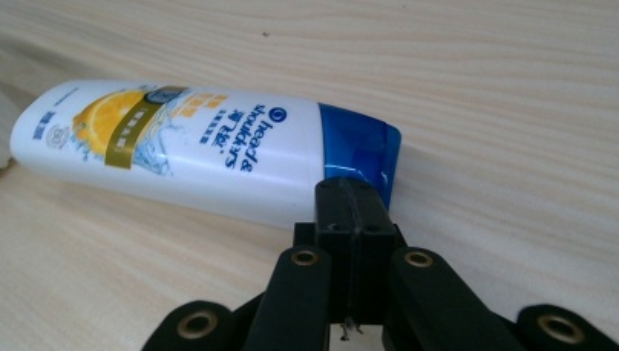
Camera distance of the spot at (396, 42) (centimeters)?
18.8 cm from the camera.
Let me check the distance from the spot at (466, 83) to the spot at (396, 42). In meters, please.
Roughly 0.047 m.
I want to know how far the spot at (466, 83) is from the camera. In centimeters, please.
Maybe 16.5 cm.
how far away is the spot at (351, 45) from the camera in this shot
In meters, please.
Somewhere near 0.192 m.
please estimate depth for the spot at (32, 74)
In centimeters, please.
The spot at (32, 74) sits about 22.7 cm away.
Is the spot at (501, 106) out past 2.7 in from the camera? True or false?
true
